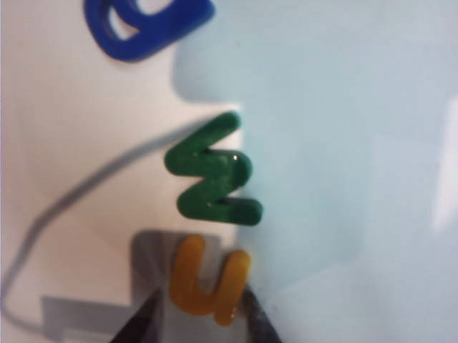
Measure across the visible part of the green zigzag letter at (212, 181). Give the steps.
Actual size ≈ 2.7 cm
Edge pixels: (199, 129), (223, 221)
Apparent size = √((223 − 199)² + (221 − 129)²) = 95 px
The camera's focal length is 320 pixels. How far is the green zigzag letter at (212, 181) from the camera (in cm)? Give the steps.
Depth = focal length × actual size ÷ apparent size = 320 × 2.7 ÷ 95 = 9.1 cm
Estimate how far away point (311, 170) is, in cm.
9.0
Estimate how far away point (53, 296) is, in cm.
11.5
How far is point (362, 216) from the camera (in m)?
0.090
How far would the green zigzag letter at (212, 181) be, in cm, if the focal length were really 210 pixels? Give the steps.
Depth = focal length × actual size ÷ apparent size = 210 × 2.7 ÷ 95 = 6.0 cm
